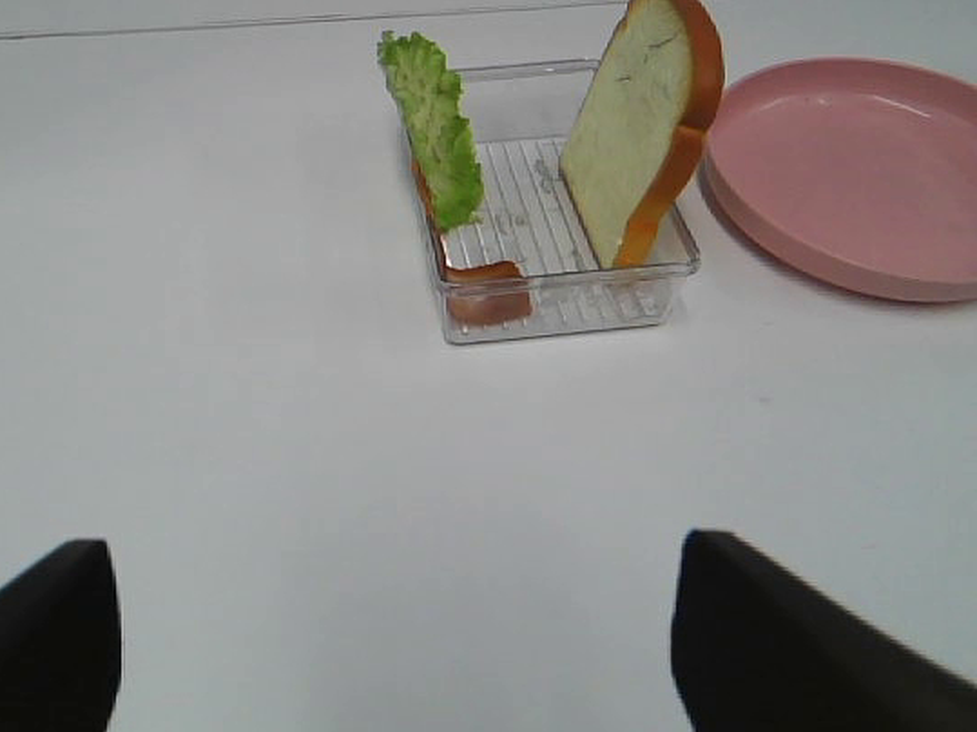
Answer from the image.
Q1. In the real world, how wide is the lettuce seen at (423, 86)?
Options: 3.2 cm | 4.5 cm
A1. 3.2 cm

Q2. Could you tell me how long the lettuce seen at (423, 86) is in the real world?
Options: 11.0 cm | 19.0 cm | 32.7 cm | 56.3 cm
A2. 11.0 cm

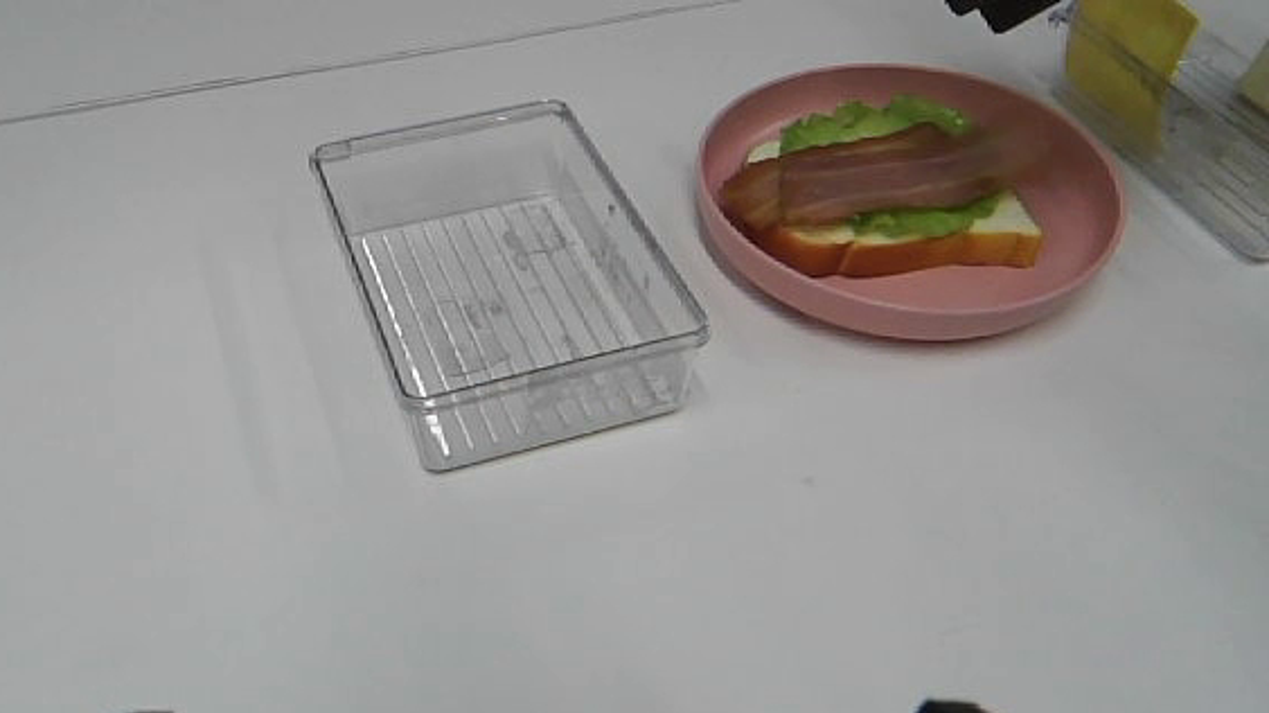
Q3. In the real world, how wide is the sandwich seen at (866, 190)?
Options: 21.6 cm | 14.8 cm
A3. 14.8 cm

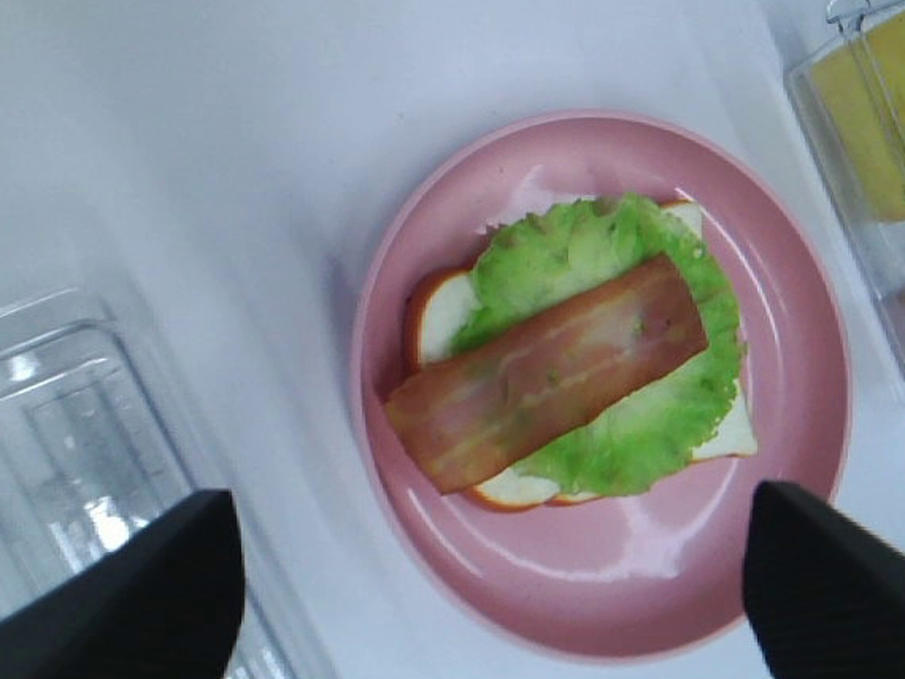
Q4. In the real world, how wide is the bacon seen at (489, 405)?
Options: 2.7 cm | 4.3 cm
A4. 4.3 cm

